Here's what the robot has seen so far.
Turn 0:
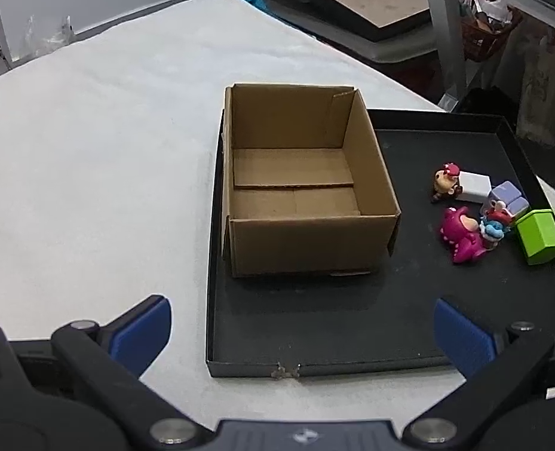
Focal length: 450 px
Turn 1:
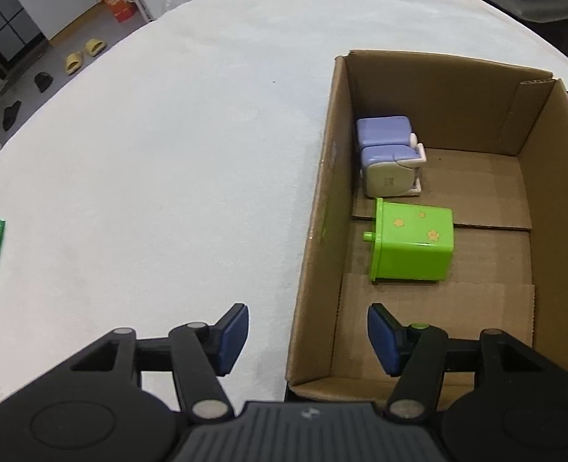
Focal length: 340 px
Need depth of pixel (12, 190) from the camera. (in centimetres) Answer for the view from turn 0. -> approximately 48.6 cm
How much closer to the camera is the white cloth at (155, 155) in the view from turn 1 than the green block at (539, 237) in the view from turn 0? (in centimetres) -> 9.8 cm
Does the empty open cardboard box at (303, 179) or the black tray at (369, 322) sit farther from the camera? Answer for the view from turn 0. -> the empty open cardboard box
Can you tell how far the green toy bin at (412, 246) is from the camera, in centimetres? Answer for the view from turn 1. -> approximately 17.3 cm
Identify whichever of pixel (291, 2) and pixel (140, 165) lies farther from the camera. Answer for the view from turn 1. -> pixel (291, 2)
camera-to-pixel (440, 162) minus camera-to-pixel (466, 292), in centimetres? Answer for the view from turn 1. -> approximately 4.1 cm
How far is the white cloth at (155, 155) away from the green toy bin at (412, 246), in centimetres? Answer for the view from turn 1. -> approximately 26.4 cm
